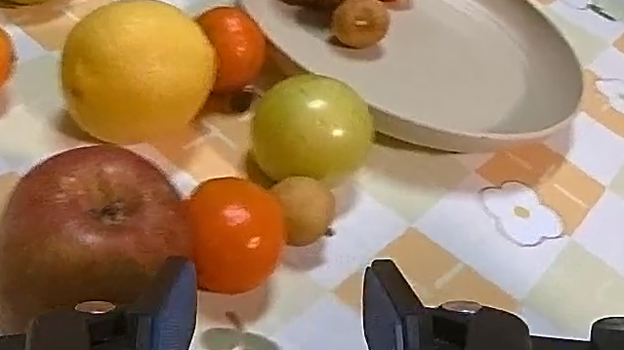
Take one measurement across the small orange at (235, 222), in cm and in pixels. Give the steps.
Real size ~ 3.8 cm
Opposite edges: (229, 178), (246, 290)
Size in the image = sqrt((246 - 229)**2 + (290 - 178)**2) = 113 px
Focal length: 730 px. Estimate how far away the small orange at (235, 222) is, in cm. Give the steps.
Distance = focal length * real size / size in the image = 730 * 3.8 / 113 = 24.5 cm
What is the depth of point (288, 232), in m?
0.257
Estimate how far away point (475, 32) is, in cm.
43.0
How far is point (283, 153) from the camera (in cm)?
27.6
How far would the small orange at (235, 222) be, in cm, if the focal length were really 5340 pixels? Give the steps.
Distance = focal length * real size / size in the image = 5340 * 3.8 / 113 = 179.6 cm
